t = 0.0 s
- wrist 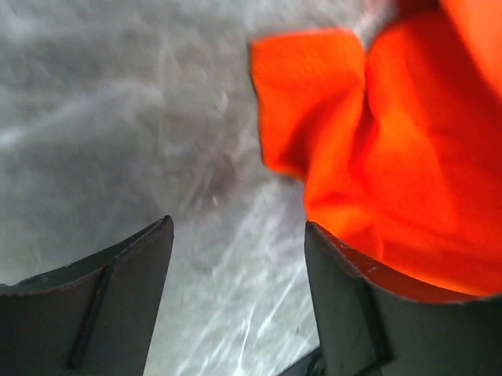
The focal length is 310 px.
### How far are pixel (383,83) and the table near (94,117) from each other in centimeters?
18.0 centimetres

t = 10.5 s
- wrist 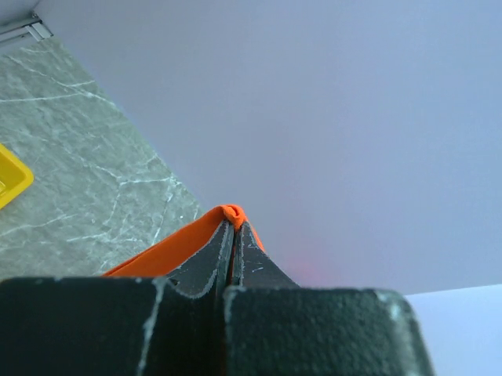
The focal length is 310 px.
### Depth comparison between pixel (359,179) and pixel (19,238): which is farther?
pixel (359,179)

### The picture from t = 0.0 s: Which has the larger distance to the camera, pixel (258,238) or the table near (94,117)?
pixel (258,238)

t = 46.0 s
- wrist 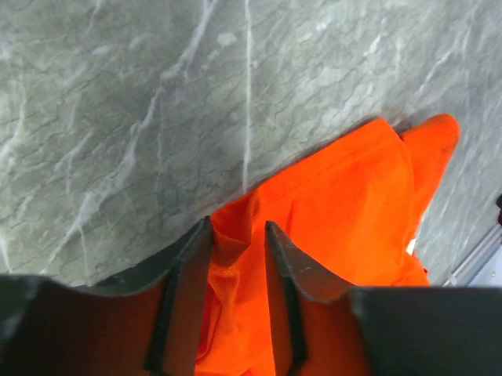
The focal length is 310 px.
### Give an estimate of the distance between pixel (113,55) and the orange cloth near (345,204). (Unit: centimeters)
14.5 centimetres

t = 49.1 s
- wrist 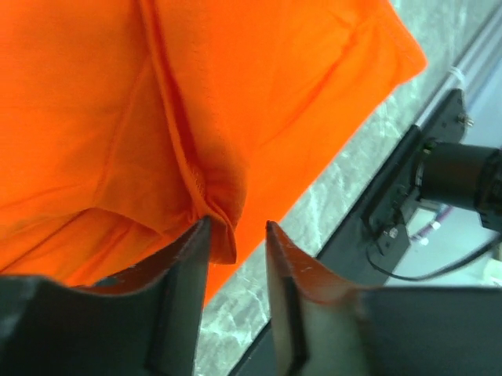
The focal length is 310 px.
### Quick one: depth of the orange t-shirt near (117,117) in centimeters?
13.0 centimetres

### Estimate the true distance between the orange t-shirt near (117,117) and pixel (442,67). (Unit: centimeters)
34.1 centimetres

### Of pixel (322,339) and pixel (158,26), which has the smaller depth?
pixel (322,339)

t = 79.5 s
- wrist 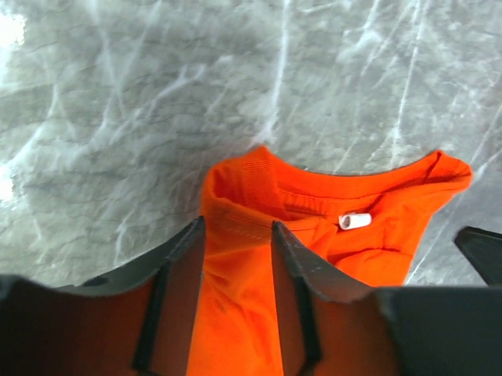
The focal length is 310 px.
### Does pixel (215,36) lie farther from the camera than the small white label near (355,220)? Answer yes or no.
no

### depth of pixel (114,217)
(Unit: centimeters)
15.5 centimetres

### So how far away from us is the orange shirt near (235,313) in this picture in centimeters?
19.2 centimetres

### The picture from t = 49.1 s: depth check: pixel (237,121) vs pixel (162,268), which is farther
pixel (237,121)

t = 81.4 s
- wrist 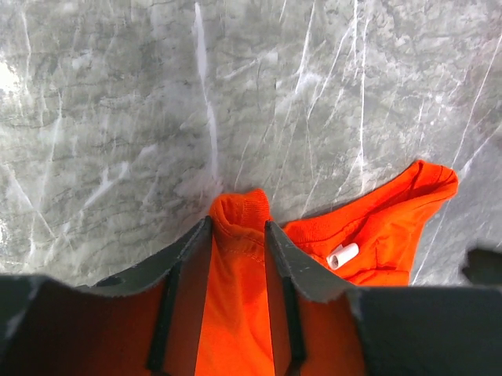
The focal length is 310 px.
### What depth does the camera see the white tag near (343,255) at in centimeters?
21.2 centimetres

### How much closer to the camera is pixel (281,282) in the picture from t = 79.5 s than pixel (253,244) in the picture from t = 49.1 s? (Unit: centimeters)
10.0 centimetres

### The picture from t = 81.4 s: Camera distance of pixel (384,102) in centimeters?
21.2 centimetres

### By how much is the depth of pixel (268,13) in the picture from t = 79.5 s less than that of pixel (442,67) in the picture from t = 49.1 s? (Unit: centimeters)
17.1 centimetres

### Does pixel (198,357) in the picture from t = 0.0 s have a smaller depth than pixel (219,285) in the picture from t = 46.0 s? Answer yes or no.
no

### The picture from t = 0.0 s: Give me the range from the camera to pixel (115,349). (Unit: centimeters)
8.8 centimetres

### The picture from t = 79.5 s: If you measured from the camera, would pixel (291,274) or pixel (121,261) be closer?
pixel (291,274)

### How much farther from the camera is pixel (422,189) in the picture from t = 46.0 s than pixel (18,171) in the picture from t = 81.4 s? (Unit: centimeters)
9.9 centimetres

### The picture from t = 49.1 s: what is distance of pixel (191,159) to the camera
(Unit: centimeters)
14.4 centimetres

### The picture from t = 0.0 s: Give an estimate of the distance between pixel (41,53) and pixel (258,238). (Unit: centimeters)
16.3 centimetres

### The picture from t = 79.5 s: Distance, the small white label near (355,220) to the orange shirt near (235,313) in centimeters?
10.3 centimetres

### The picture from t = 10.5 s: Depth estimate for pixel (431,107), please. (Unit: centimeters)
61.5 centimetres

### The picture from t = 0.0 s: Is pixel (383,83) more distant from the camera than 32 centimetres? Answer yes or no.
no

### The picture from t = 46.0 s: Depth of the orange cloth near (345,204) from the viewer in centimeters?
18.8 centimetres

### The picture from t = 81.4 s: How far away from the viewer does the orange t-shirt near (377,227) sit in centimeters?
22.8 centimetres

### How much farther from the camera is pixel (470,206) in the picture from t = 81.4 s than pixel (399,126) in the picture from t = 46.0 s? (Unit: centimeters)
9.2 centimetres

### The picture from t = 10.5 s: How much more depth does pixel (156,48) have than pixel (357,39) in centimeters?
8.5 centimetres

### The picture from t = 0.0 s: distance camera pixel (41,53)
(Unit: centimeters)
9.7 centimetres

